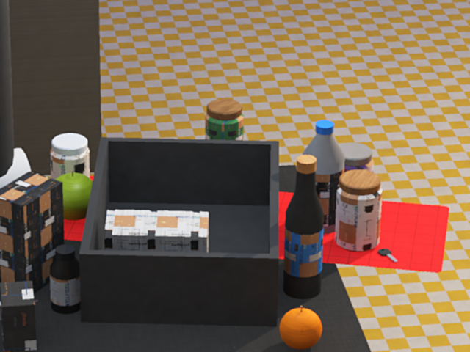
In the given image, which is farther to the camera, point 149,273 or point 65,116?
point 65,116

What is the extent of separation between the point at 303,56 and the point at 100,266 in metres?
2.632

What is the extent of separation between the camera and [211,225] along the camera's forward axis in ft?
10.728

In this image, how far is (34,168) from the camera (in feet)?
15.824

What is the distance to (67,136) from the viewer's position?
3.347 metres

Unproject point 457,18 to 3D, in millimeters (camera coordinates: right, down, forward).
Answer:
(657, -464, 5773)

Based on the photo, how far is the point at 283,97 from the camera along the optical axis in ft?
17.280

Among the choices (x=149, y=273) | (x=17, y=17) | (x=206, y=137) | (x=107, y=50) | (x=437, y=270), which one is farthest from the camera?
(x=107, y=50)

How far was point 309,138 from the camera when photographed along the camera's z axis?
198.50 inches

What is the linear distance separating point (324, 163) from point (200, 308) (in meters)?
0.367

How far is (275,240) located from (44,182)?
375 millimetres

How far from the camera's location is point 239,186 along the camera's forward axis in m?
3.319

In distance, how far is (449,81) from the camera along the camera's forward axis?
537.1 centimetres

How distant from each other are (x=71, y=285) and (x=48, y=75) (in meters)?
1.779

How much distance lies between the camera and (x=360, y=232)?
3.179m

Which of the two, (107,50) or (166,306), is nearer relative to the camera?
(166,306)

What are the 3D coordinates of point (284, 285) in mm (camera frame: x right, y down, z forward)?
(78, 173, 3078)
